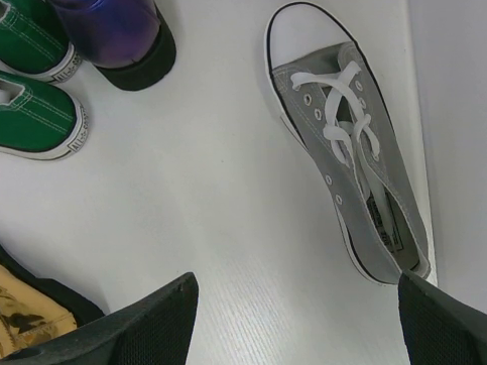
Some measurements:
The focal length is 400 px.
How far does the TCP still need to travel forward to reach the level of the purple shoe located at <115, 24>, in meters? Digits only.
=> 0.221
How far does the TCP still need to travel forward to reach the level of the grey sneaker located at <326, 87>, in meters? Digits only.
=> 0.187
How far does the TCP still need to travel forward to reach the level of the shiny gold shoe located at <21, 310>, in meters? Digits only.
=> 0.059
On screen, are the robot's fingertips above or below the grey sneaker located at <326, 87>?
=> Below
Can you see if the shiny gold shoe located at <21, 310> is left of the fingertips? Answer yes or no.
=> Yes
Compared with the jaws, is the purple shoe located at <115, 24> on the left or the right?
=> left
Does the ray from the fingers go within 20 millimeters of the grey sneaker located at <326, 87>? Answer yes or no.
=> No
